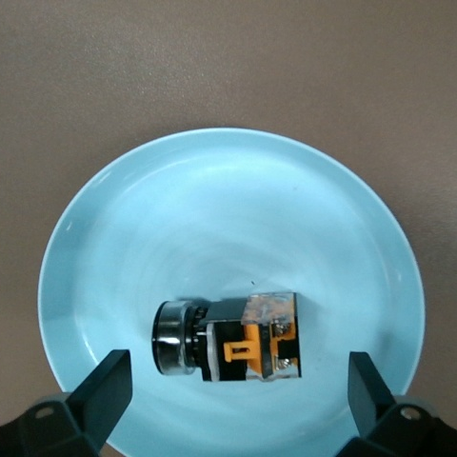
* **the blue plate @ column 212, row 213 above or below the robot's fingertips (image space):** above
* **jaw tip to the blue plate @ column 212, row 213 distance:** 3 inches
